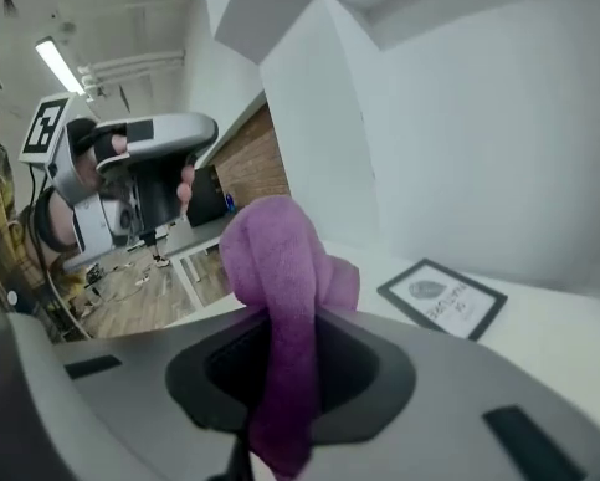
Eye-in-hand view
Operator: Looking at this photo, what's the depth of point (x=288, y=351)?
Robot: 9.4 centimeters.
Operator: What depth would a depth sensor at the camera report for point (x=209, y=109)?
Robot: 133.3 centimeters.
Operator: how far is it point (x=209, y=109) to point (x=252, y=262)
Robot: 187.8 centimeters.
